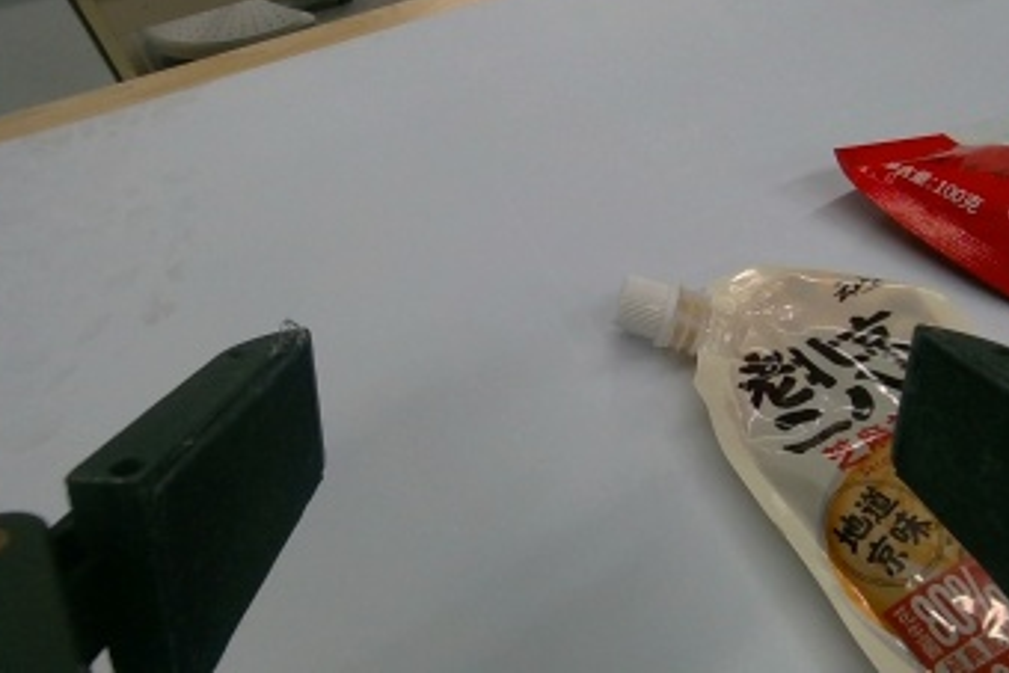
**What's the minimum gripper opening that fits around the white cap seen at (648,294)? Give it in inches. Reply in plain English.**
Close to 0.7 in.

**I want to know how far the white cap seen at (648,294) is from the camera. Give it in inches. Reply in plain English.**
It's 7.6 in away.

